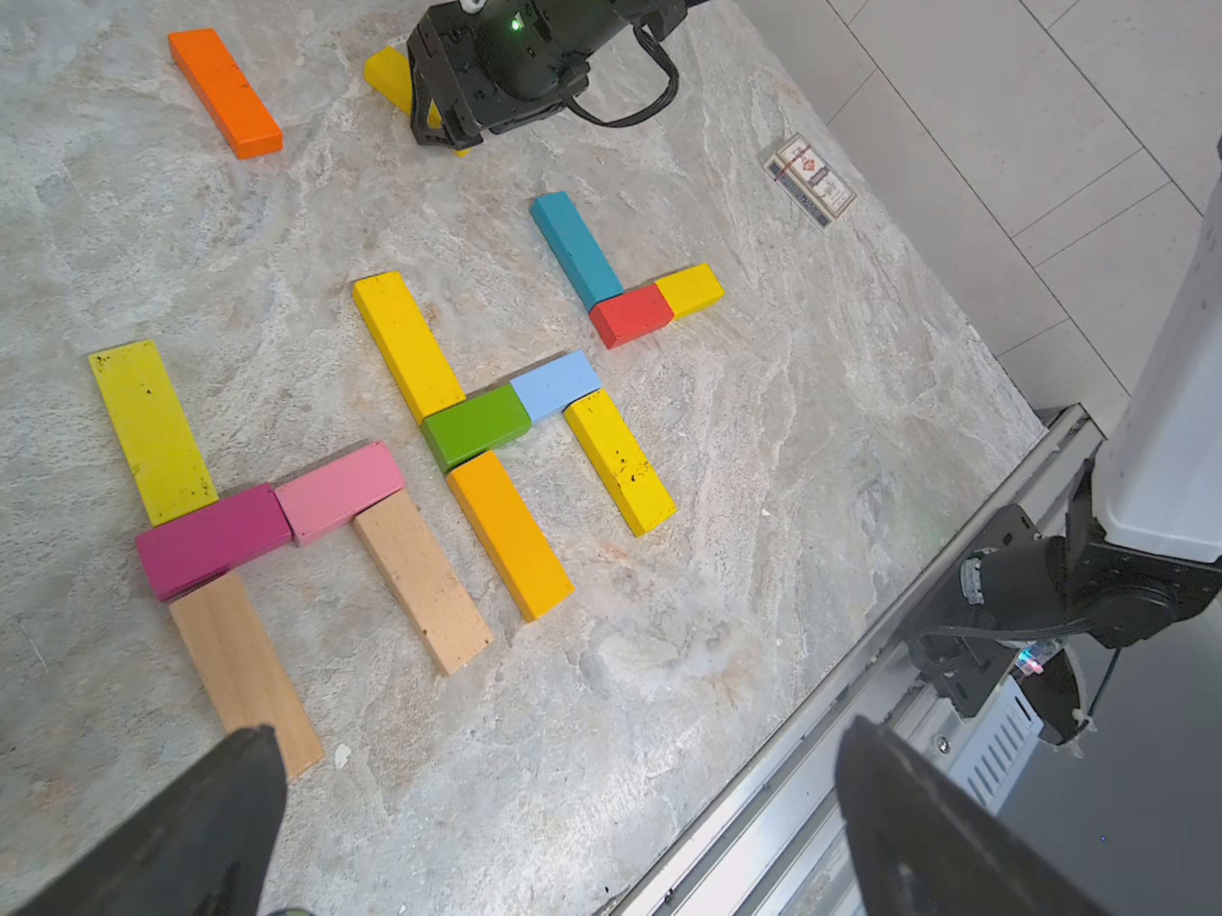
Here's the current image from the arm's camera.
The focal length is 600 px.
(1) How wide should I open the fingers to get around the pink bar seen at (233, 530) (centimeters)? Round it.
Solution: I'd estimate 3 centimetres.
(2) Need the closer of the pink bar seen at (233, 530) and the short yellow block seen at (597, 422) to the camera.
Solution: Pretty sure it's the pink bar.
